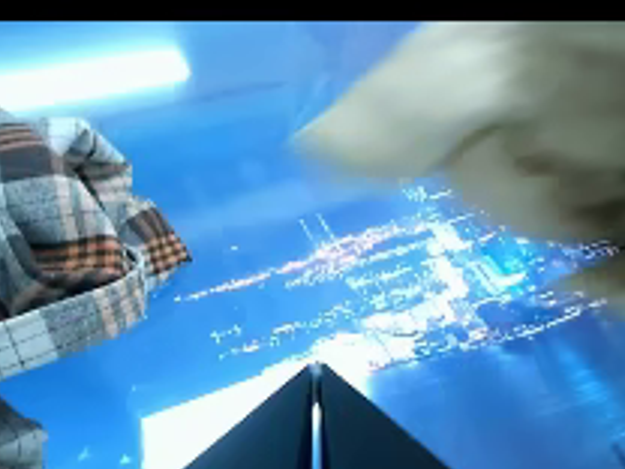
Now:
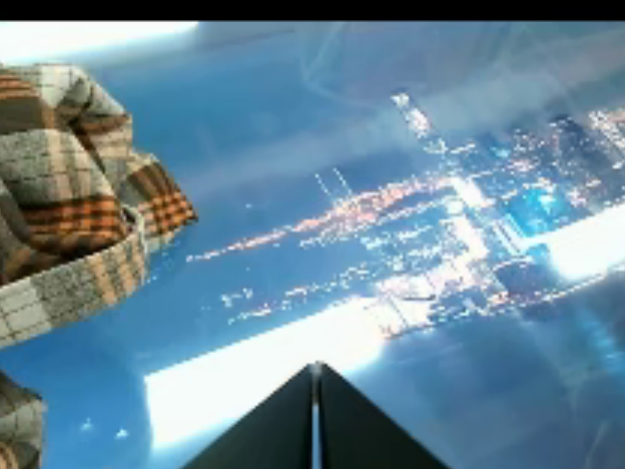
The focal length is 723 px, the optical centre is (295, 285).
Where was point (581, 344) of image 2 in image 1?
[558, 376]
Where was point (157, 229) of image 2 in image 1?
[154, 269]
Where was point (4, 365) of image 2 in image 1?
[7, 395]
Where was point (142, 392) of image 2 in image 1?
[140, 424]
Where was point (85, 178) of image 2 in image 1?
[90, 220]
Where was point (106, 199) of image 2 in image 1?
[110, 239]
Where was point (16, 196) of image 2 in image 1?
[27, 237]
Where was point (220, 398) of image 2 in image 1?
[215, 429]
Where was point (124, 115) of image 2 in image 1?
[124, 163]
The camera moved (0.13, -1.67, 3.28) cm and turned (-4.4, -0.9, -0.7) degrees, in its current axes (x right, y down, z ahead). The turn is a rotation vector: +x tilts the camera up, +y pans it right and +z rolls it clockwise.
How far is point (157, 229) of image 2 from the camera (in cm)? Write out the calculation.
Same point in image 1: (154, 269)
Lens distortion: small
Without the rotation = (154, 269) rotated by (4.4, 0.9, 0.7) degrees = (166, 212)
Disparity in y = 212 - 229 = -17 px
Pixels from centre = 212 - 285 = -73 px
Depth = (focal length * move down - pixels from centre * move ahead) / disparity = (723 * (-1.67) - (-73) * 3.28) / (-17) = (-1207.41 - (-239.44)) / (-17) = -967.97 / (-17) = 56.9 cm
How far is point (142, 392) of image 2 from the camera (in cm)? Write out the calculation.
Same point in image 1: (140, 424)
Lens distortion: small
Without the rotation = (140, 424) rotated by (4.4, 0.9, 0.7) degrees = (152, 365)
Disparity in y = 365 - 392 = -27 px
Pixels from centre = 365 - 285 = 80 px
Depth = (focal length * move down - pixels from centre * move ahead) / disparity = (723 * (-1.67) - 80 * 3.28) / (-27) = (-1207.41 - 262.4) / (-27) = -1469.81 / (-27) = 54.4 cm
